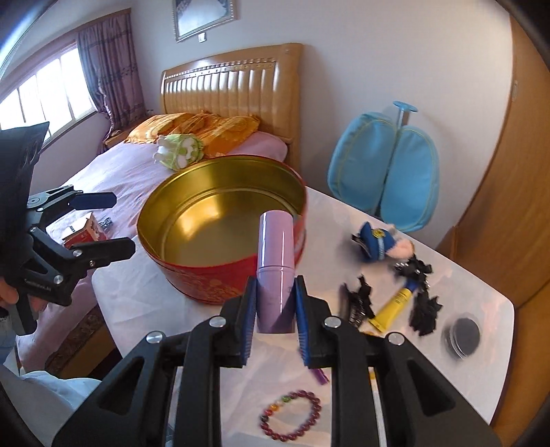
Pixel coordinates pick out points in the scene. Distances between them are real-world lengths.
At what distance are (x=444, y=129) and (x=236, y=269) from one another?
1046 mm

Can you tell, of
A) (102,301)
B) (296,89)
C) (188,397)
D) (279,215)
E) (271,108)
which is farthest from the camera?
(271,108)

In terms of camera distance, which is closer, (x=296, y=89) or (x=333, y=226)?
(x=333, y=226)

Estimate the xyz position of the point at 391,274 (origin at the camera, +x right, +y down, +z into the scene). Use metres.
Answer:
(0.189, 0.075, 0.306)

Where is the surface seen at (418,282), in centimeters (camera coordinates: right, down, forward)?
(22.3, 8.3, 27.0)

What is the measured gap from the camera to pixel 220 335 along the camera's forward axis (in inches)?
2.79

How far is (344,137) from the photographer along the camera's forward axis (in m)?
0.683

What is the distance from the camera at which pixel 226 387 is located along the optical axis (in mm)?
205

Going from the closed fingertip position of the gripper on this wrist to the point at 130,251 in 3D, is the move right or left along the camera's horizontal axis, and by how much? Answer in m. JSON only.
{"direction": "left", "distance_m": 0.112}

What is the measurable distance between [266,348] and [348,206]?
0.312m

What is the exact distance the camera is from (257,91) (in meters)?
1.077

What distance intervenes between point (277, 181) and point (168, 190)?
0.210m

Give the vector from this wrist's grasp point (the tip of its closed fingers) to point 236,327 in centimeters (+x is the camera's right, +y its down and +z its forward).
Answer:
(-1.7, 0.2, -5.3)

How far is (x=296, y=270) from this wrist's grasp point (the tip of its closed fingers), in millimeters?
199

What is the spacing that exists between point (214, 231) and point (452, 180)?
3.589 feet

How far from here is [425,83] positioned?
58.2 centimetres

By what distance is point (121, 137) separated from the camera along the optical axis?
1.987 m

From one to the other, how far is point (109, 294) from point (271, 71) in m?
1.248

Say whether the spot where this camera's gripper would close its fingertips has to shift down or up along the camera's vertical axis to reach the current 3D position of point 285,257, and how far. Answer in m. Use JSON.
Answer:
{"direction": "up", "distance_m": 0.020}

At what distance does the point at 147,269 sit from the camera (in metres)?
0.329

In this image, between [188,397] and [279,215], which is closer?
[188,397]

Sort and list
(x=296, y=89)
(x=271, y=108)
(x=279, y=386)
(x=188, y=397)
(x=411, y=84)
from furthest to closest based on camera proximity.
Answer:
(x=271, y=108) → (x=296, y=89) → (x=411, y=84) → (x=279, y=386) → (x=188, y=397)

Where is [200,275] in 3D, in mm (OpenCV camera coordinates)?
(-85, 52, 222)

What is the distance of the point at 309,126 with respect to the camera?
1.154 meters

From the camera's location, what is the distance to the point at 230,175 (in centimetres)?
42.1

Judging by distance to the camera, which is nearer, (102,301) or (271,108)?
(102,301)

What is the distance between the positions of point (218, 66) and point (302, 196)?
147.9cm
